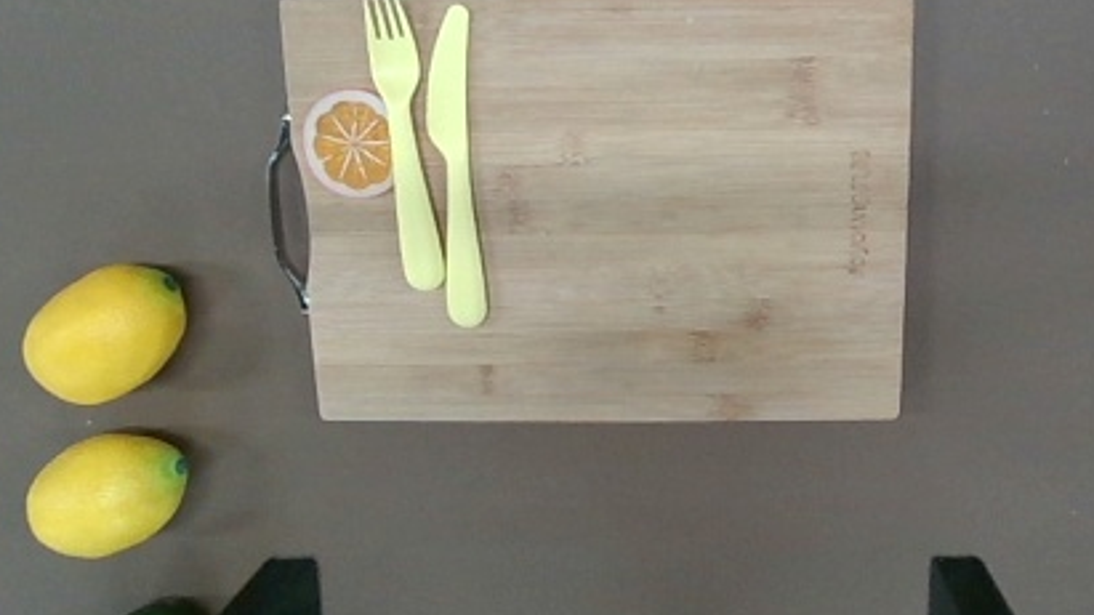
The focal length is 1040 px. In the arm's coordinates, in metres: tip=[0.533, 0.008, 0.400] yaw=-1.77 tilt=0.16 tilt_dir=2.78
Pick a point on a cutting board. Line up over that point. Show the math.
Cutting board: pixel (693, 153)
Where the gripper would land: (692, 124)
Gap right in the image ≈ 0.000 m
Gap up in the image ≈ -0.016 m
Image right, in the arm's axes = (cos(yaw), sin(yaw)) = (cos(-1.77), sin(-1.77)) = (-0.198, -0.980)
Image up, in the arm's axes = (-sin(yaw), cos(yaw)) = (0.980, -0.198)
Move = gap right × image right + gap up × image up = 0.000 × (-0.198, -0.980) + (-0.016) × (0.980, -0.198) = (-0.016, 0.003) m
Target = tip + move = (0.533, 0.008) + (-0.016, 0.003) = (0.517, 0.011) m
Distance to move = √((-0.016)² + 0.003²) = 0.016 m
Lined up before the move (within 0.02 m)? 0.016 < 0.02, so yes
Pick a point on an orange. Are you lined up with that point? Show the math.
Orange: pixel (350, 163)
Where the gripper would land: (692, 124)
Gap right in the image ≈ -0.182 m
Gap up in the image ≈ -0.018 m
Image right, in the arm's axes = (cos(yaw), sin(yaw)) = (cos(-1.77), sin(-1.77)) = (-0.198, -0.980)
Image up, in the arm's axes = (-sin(yaw), cos(yaw)) = (0.980, -0.198)
Move = gap right × image right + gap up × image up = -0.182 × (-0.198, -0.980) + (-0.018) × (0.980, -0.198) = (0.018, 0.182) m
Target = tip + move = (0.533, 0.008) + (0.018, 0.182) = (0.551, 0.190) m
Distance to move = √(0.018² + 0.182²) = 0.183 m
Lined up (within 0.02 m)? 0.183 ≥ 0.02, so no
